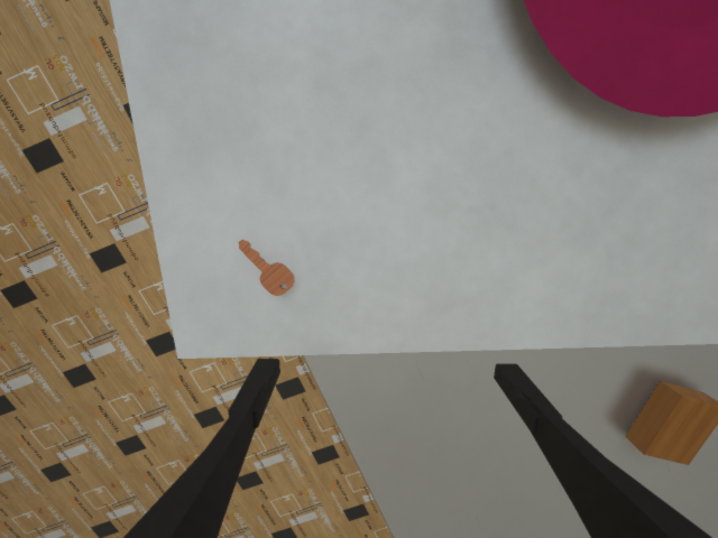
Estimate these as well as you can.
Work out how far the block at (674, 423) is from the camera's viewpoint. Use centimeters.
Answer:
Depth: 22.3 cm.
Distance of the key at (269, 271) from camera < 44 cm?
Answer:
Yes
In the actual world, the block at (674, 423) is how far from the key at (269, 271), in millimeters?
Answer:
Roughly 284 mm in a straight line.
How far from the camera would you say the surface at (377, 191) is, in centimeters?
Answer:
About 19.0 cm.
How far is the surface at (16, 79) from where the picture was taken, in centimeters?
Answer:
About 69.6 cm.
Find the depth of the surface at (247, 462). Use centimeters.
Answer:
The camera is 100.1 cm from the surface at (247, 462).
